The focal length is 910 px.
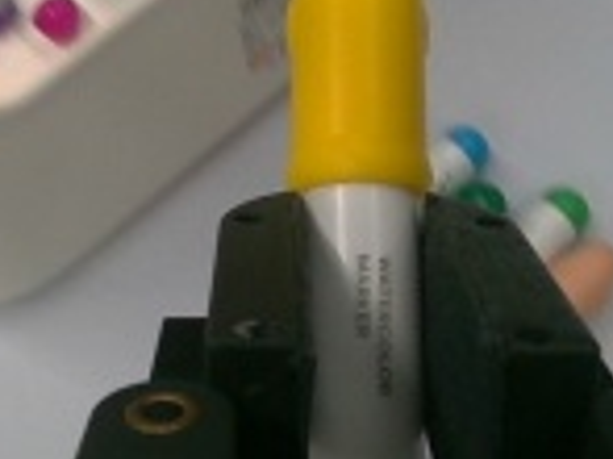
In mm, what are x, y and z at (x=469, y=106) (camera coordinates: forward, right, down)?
(279, 50, -38)

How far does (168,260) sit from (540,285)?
0.19m

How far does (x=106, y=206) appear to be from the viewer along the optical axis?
24.9 centimetres

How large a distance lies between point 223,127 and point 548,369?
7.89 inches

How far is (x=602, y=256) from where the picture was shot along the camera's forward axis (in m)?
0.24

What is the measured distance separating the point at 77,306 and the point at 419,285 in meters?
0.18

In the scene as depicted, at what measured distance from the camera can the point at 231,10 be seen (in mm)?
224

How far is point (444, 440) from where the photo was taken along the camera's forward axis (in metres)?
0.09

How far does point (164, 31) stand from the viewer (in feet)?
0.69

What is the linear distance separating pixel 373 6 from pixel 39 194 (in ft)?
0.45

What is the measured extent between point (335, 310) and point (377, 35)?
3.4 cm

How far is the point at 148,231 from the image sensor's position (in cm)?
27.2

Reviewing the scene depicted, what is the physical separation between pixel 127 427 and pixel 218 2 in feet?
0.54

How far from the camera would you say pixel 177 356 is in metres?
0.09

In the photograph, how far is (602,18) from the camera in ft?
0.95

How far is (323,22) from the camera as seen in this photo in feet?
0.36

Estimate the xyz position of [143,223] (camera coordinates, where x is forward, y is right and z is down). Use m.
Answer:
(0.273, -0.050, -0.002)

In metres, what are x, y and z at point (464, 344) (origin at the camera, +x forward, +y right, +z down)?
(0.082, 0.014, 0.010)
